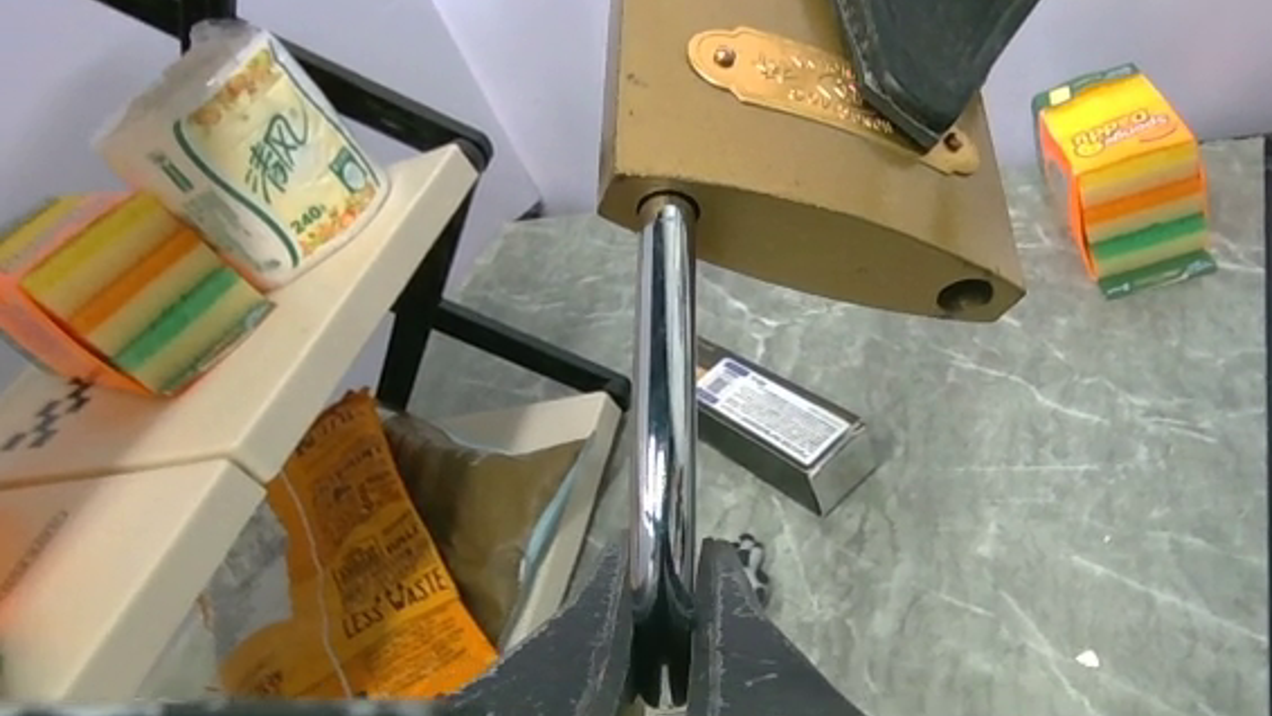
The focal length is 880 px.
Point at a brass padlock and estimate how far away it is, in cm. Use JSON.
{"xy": [737, 111], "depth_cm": 12.3}
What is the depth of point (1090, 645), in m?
0.41
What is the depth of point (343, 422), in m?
0.61
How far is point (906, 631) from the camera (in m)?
0.45
